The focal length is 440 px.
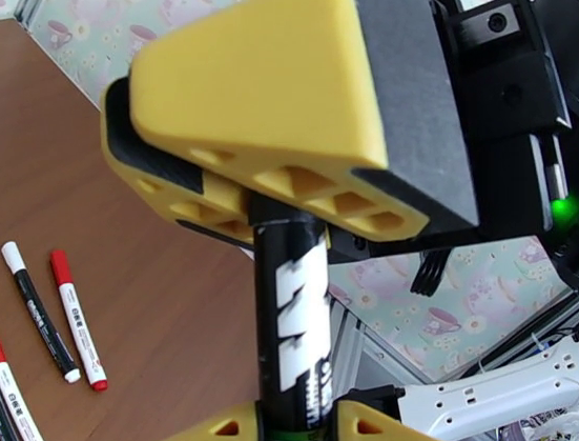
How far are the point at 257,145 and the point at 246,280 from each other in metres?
0.541

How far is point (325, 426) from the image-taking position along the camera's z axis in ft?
0.263

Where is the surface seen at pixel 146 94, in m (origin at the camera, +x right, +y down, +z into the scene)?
(-0.022, -0.019, 0.063)

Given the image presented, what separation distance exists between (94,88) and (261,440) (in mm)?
725

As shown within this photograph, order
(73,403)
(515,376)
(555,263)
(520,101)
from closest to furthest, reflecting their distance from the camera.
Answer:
(520,101) < (555,263) < (73,403) < (515,376)

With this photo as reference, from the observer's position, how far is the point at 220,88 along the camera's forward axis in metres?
0.062

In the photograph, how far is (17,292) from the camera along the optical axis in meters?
0.349

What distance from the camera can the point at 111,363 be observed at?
1.238ft

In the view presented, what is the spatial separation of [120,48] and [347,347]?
58.1cm

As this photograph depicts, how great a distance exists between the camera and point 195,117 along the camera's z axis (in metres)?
0.062

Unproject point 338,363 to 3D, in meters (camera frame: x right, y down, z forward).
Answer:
(0.068, 0.202, 0.601)

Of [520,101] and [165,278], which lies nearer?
[520,101]

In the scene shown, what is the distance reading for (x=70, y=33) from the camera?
0.636m

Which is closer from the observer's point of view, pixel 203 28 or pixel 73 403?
pixel 203 28

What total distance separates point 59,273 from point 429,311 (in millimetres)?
543

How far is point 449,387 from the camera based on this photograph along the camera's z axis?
371mm

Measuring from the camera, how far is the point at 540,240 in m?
0.187

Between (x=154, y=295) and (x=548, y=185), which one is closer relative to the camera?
(x=548, y=185)

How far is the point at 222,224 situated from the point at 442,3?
0.095 meters

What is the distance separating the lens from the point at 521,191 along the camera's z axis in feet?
0.307

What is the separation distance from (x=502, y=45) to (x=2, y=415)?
376 mm

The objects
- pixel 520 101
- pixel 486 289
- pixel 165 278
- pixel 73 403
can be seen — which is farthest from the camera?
pixel 486 289

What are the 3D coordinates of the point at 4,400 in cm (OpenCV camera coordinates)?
(-22.8, 14.6, 27.1)
